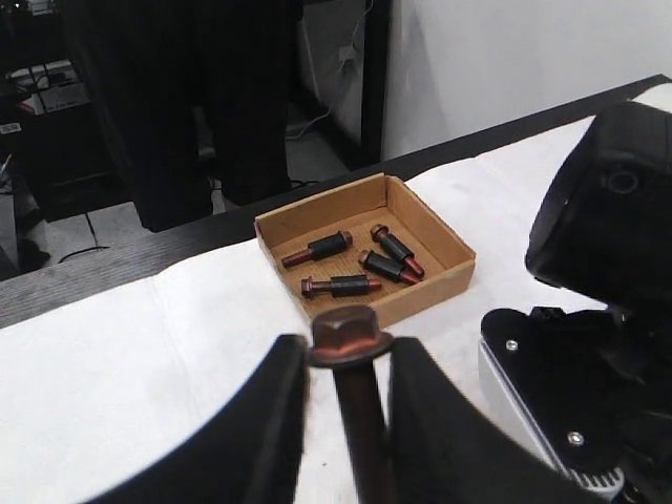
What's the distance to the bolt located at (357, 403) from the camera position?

Maybe 0.115 m.

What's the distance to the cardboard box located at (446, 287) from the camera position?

Maybe 0.457 m.

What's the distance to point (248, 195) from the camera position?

Maybe 1.133 m.

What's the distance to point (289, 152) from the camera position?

Maybe 1.951 m.

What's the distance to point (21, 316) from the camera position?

Maybe 0.473 m.

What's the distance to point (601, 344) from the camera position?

Maybe 0.211 m.

